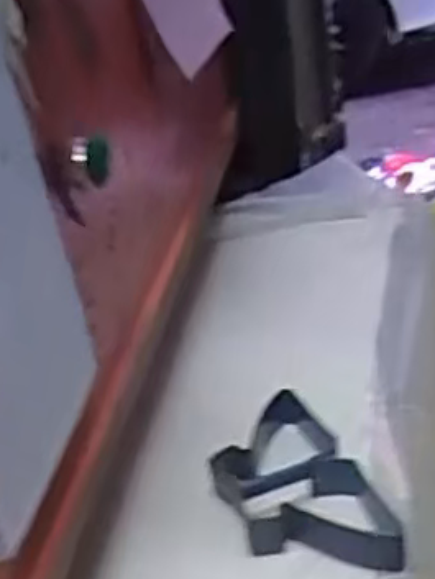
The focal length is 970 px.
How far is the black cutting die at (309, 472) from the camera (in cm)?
72.4
